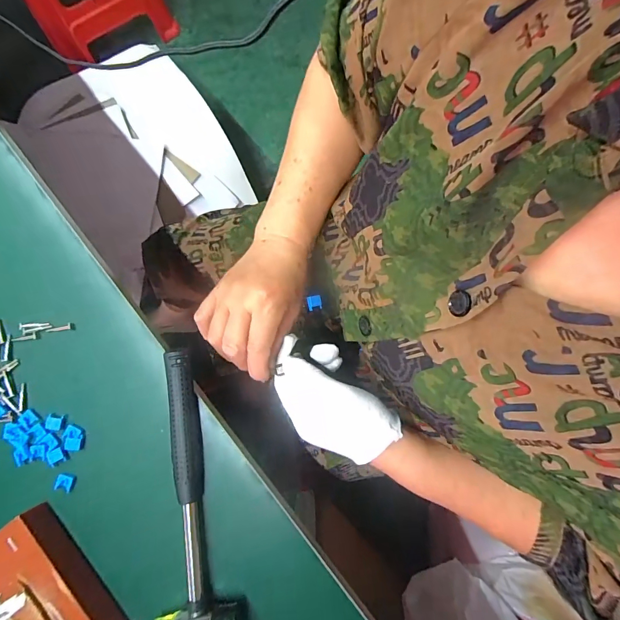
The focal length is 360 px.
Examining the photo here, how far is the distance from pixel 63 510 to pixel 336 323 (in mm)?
313

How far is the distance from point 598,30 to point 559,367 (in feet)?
0.49

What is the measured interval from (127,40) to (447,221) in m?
1.54

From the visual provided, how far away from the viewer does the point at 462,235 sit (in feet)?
0.69

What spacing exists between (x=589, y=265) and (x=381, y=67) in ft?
0.69

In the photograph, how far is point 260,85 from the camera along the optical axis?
49.51 inches

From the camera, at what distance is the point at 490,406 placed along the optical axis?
0.23m

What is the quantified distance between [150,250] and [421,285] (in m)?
0.53

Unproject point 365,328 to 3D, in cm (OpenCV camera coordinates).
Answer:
(4.8, 1.6, 31.3)

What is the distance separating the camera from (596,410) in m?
0.18

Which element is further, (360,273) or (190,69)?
(190,69)

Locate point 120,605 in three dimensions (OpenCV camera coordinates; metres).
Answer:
(-0.161, 0.251, 0.309)

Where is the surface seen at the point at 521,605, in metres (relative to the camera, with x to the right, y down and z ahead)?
(0.367, 0.513, 0.632)

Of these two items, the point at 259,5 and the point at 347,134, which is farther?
the point at 259,5

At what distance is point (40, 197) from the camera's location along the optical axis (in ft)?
1.20

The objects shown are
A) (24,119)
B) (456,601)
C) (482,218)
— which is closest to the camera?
(482,218)

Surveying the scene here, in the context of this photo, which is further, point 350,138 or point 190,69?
point 190,69

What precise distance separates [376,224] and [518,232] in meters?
0.11

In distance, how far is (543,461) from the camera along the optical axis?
220 mm

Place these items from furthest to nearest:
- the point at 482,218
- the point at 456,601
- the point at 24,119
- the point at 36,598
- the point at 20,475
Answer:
the point at 24,119, the point at 456,601, the point at 20,475, the point at 36,598, the point at 482,218

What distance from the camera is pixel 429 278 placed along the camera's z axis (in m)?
0.25

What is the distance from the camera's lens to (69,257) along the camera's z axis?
36.2 cm

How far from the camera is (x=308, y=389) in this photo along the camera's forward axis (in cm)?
32.1
